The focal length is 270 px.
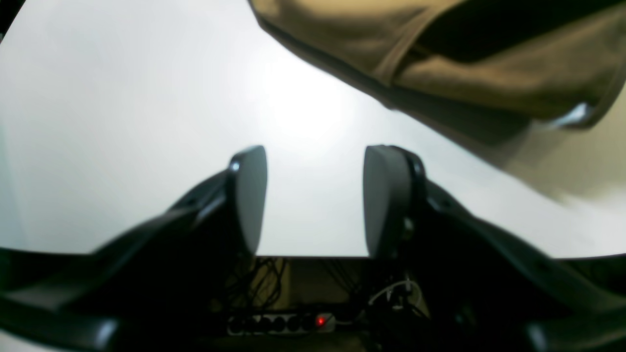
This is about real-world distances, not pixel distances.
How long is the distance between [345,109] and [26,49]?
1.166ft

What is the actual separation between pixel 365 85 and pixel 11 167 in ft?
1.030

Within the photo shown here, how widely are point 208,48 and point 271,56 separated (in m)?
0.066

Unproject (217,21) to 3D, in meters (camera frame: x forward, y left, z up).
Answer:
(0.272, 0.103, 0.162)

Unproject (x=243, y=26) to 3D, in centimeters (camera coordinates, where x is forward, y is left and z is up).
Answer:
(26.7, 7.6, 15.4)

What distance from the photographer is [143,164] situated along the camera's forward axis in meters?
0.218

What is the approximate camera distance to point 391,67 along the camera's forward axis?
0.201 metres

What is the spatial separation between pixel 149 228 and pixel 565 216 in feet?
0.831

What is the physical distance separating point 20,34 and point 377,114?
1.339 feet

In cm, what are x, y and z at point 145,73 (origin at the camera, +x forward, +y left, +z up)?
(25.2, 16.5, 10.1)

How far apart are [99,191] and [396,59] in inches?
9.96

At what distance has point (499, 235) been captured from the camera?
65mm

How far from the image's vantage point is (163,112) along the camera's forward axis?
0.235 meters

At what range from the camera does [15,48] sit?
283 mm

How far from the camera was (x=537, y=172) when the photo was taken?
0.654 feet

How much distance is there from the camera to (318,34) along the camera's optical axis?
0.717 ft

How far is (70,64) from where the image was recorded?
264mm

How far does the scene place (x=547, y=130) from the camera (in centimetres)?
20.8
